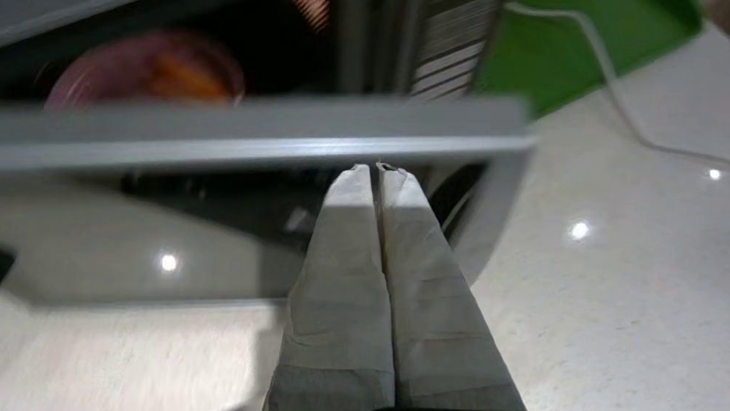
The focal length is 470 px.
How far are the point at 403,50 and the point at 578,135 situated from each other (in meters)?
0.318

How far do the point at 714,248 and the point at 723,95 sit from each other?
0.233 m

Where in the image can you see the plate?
(147, 73)

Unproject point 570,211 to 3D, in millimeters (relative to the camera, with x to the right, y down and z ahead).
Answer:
(232, 7, 554)

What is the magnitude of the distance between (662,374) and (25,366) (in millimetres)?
613

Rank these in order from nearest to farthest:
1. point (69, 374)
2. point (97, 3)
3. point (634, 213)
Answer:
point (97, 3) < point (69, 374) < point (634, 213)

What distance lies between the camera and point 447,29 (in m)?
0.403

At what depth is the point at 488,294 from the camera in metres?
0.500

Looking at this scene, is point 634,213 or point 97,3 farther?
point 634,213

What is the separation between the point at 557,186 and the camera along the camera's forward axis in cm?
57.0

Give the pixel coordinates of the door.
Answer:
(187,142)

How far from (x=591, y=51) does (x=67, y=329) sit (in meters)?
0.728

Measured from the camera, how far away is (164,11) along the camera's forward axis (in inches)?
10.79

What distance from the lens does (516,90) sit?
0.631m

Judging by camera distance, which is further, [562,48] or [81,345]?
[562,48]

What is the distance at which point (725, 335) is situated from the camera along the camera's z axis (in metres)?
0.493

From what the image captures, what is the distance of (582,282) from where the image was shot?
51.3 cm

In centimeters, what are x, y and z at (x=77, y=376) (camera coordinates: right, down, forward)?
(-27.5, 16.4, 42.4)

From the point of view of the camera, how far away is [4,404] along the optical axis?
1.328ft

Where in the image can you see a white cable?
(621, 107)
